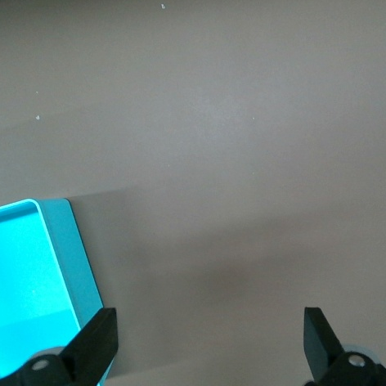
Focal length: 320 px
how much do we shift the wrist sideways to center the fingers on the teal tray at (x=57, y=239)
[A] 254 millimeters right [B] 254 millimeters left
B

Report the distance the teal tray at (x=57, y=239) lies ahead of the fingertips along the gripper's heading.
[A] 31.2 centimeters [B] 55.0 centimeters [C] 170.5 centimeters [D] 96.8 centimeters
A

